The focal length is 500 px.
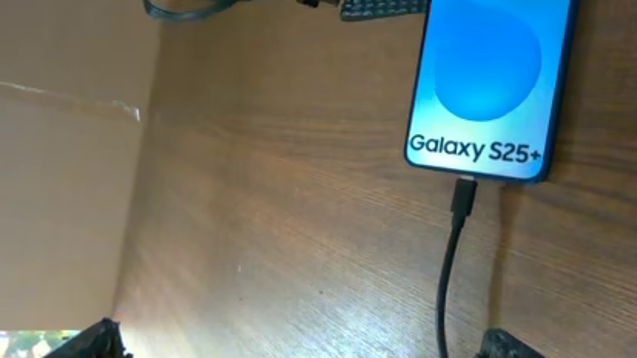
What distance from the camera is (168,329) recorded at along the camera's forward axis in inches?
25.33

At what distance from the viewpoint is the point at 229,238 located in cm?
52.9

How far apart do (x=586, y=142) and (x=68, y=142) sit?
78.0 cm

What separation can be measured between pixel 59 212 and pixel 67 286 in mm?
130

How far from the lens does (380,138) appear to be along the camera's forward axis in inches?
13.72

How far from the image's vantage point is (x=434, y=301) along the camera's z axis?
0.29 m

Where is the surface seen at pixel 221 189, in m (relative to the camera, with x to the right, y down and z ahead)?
(-0.111, 0.011, 0.567)

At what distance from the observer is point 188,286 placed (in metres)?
0.61

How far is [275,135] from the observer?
475mm

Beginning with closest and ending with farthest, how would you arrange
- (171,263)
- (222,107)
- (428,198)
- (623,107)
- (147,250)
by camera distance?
(623,107) → (428,198) → (222,107) → (171,263) → (147,250)

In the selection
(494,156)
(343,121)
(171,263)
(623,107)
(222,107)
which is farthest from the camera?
(171,263)

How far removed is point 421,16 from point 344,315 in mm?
211

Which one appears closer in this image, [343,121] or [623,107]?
[623,107]

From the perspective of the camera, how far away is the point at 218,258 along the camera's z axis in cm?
54.5

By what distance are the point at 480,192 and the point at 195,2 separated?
1.969 ft

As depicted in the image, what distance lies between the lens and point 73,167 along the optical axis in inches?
31.90

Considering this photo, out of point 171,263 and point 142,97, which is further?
point 142,97

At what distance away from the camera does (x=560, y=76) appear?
0.774 feet

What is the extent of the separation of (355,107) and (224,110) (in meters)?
0.26

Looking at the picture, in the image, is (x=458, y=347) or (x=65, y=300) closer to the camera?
(x=458, y=347)

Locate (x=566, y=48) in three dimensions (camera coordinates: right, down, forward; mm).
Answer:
(116, -61, 236)

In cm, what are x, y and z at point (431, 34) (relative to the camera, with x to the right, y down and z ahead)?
(6.5, -8.3, 28.8)

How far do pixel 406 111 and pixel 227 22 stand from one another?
372mm
